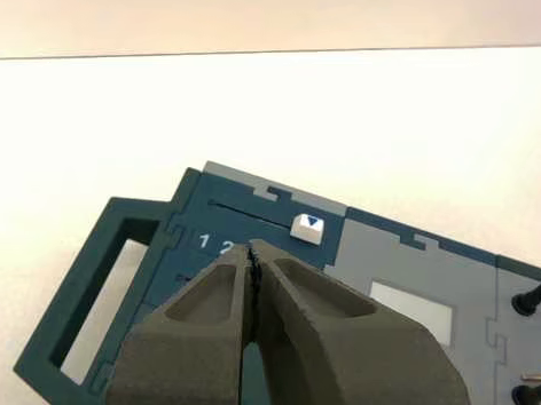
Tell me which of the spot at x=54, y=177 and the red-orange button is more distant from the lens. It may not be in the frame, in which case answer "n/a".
n/a

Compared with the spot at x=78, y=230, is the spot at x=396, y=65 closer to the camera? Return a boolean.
False

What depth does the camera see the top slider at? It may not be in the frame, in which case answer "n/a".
0.309 meters

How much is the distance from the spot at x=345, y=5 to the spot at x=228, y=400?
0.508 meters

